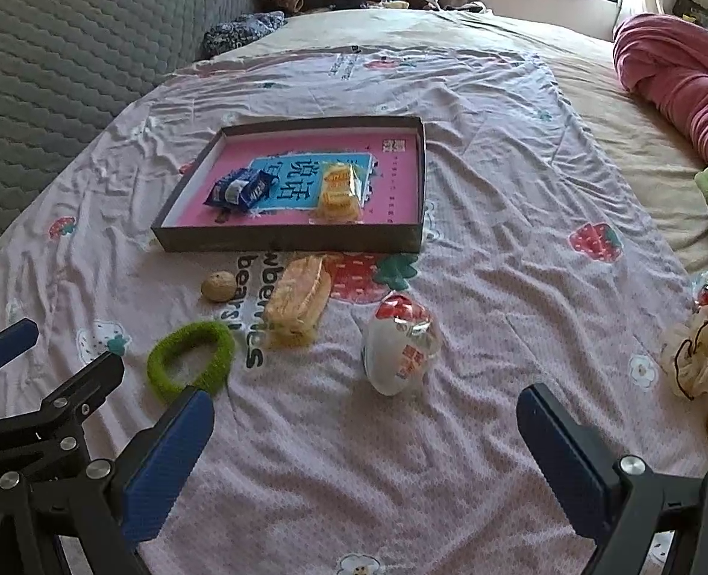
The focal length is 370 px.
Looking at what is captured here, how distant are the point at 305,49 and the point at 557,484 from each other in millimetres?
995

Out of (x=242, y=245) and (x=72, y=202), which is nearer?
(x=242, y=245)

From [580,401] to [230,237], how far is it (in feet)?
1.16

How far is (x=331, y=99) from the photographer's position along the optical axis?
57.0 cm

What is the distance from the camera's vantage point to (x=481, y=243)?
34.6 centimetres

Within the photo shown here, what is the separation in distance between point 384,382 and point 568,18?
2968 mm

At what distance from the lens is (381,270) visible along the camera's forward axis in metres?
0.34

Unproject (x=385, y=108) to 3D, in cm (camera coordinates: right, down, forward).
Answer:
(4.8, -28.0, 53.0)

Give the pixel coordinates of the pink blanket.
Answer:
[696,90]

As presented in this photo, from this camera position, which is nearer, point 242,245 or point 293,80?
point 242,245

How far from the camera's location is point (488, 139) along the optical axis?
460 mm

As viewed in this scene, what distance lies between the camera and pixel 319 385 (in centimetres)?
26.3

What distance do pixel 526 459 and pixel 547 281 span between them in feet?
0.54

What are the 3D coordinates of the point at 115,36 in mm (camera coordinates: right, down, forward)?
(-667, -684, 680)

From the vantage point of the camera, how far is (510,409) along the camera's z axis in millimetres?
235

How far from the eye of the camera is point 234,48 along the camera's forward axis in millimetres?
1035

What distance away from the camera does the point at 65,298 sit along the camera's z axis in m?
0.35

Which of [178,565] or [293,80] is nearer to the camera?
[178,565]
